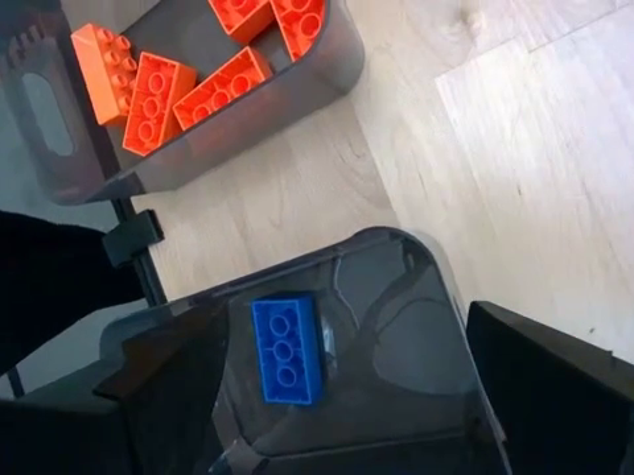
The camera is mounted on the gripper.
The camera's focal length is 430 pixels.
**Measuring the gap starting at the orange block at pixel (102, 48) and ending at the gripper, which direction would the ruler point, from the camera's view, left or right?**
right

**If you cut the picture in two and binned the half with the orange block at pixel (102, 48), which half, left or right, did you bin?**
left

